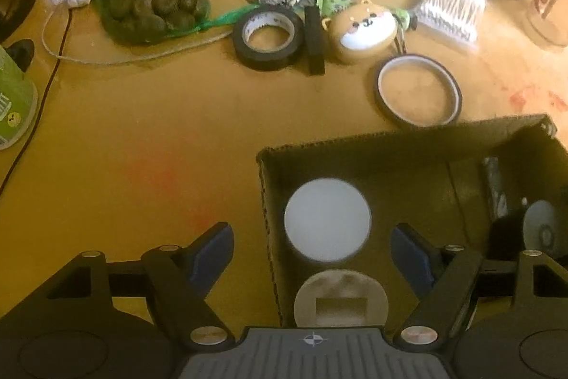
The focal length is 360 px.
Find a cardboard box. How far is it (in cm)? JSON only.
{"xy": [420, 178], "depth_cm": 27.7}
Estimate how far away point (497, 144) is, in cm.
26.3
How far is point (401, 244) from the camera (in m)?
0.12
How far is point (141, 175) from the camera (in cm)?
27.9
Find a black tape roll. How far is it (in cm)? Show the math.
Location: (263, 16)
Edge pixels: (231, 37), (304, 37)
Size in pixels = 304 - 231 = 73 px
True size: about 6.8 cm
Depth = focal length * true size / size in pixels = 360 * 6.8 / 73 = 33.5 cm
